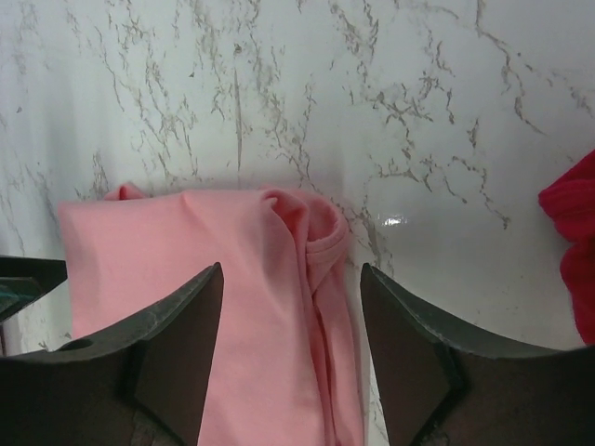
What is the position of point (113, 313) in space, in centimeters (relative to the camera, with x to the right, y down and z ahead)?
(-12.7, 6.3, 25.2)

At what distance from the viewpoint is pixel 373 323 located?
12.6 centimetres

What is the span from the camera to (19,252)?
40.1cm

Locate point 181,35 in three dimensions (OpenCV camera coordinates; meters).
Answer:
(-0.067, -0.111, 0.213)

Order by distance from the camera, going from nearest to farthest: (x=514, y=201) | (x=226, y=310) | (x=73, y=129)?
(x=514, y=201)
(x=226, y=310)
(x=73, y=129)

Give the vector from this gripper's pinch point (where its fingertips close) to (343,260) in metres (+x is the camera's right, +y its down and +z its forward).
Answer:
(0.024, -0.004, 0.019)

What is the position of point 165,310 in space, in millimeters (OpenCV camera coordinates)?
(-35, 23, 97)

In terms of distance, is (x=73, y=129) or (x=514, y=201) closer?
(x=514, y=201)

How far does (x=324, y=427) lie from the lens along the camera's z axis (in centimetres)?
16.4

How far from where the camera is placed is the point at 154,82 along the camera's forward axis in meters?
0.232

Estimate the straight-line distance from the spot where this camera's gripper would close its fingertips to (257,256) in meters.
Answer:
0.018

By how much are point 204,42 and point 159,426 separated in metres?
0.193

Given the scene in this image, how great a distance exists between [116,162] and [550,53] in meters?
0.264

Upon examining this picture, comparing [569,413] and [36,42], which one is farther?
[36,42]

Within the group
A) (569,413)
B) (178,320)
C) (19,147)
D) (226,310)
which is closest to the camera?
(569,413)

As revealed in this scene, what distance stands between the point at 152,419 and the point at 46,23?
359 mm

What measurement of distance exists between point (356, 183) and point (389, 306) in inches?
2.77

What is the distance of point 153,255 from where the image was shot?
0.220m

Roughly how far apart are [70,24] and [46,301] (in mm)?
269

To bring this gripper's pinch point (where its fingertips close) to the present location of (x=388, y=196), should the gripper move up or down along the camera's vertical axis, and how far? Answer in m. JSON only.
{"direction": "up", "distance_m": 0.032}

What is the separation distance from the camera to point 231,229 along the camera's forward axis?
0.171 m

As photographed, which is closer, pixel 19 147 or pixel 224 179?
pixel 224 179

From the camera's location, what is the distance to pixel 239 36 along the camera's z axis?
0.619ft

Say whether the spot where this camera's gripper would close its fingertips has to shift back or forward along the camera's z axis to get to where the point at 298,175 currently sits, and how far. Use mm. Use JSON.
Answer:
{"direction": "forward", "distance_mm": 29}

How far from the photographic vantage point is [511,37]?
4.81 inches

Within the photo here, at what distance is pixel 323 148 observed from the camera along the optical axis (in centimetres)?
16.8

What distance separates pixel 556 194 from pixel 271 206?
0.322 ft
